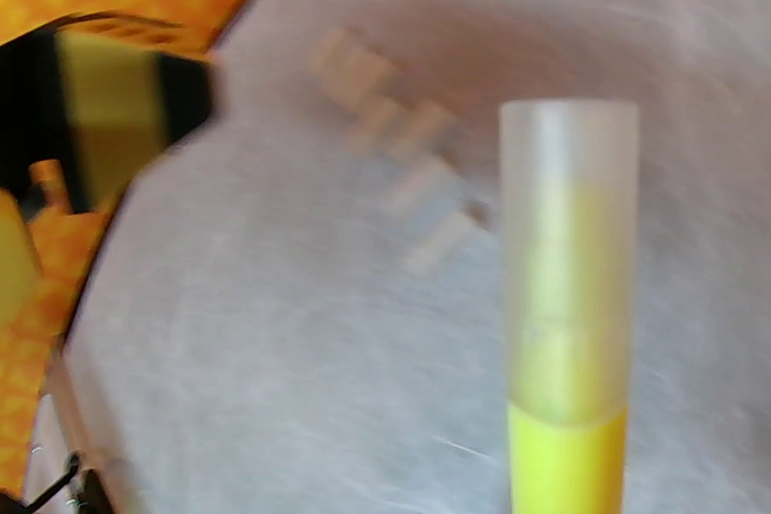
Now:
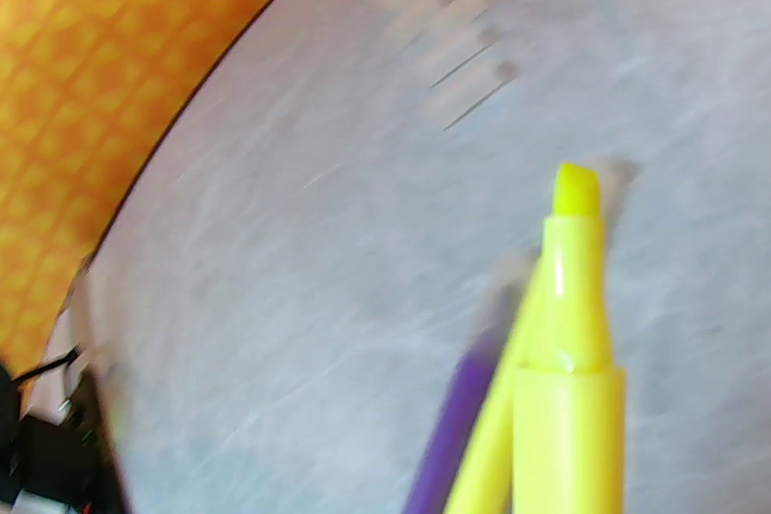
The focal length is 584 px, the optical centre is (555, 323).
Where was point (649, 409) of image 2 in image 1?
out of view
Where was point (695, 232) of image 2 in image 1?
[681, 425]
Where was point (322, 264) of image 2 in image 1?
[328, 417]
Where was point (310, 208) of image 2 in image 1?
[301, 350]
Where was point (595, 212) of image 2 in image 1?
moved
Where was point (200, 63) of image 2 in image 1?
hidden
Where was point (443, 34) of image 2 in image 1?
[406, 150]
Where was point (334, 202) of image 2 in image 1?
[326, 348]
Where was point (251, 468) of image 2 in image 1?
out of view
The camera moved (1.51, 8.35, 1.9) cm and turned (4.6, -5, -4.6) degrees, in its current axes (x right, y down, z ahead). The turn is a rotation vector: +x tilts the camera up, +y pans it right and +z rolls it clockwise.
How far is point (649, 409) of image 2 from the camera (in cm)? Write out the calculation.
Same point in image 1: out of view, so can't triangulate
Estimated depth ≈ 15.9 cm
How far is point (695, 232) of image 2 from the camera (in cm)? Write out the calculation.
Same point in image 1: (681, 425)
Lens distortion: small
Corrected for the turn = (681, 425) rotated by (-4.6, 5, 4.6) degrees = (727, 489)
Shift in y = 489 - 232 = 257 px
Pixels from centre = 489 - 323 = 166 px
Depth = (focal length × move down - pixels from centre × move ahead) / shift = (584 × 8.35 - 166 × 1.9) / 257 = (4876.4 - 315.4) / 257 = 4561 / 257 = 17.7 cm
